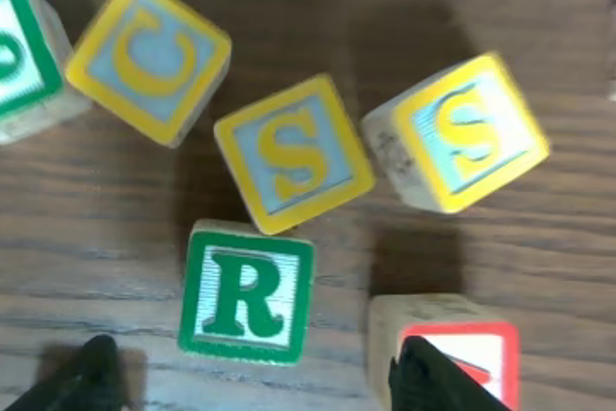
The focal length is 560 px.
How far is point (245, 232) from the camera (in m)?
0.134
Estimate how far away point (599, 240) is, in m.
0.168
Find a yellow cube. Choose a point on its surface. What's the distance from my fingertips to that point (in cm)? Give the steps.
Where the fingertips would meet: at (246, 368), depth ≈ 9.5 cm
Yellow cube: at (288, 139), depth ≈ 13.2 cm
Ahead = object depth − fingertip depth = 13.2 − 9.5 = 3.7 cm
Right of the fingertips ≈ 1.0 cm
Down from the fingertips ≈ -4.1 cm
Total distance = √(ahead² + right² + down²) = √(3.7² + 1.0² + (-4.1)²) = 5.6 cm
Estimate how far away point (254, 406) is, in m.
0.162
